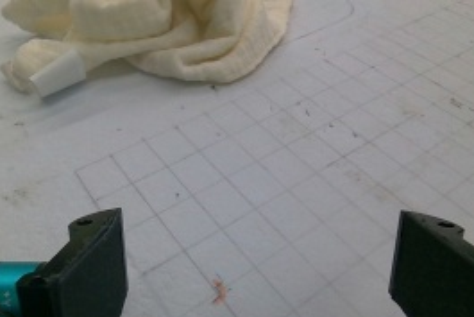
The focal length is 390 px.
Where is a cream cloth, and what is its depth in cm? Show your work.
Position in the image: (186, 40)
Edges: (20, 47), (272, 47)
Span in pixels = 272 - 20 = 252 px
Physical span: about 15.5 cm
Depth = focal length * physical span / span in pixels = 390 * 15.5 / 252 = 24.0 cm
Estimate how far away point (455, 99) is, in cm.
23.8
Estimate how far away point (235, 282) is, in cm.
15.8
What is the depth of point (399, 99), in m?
0.237
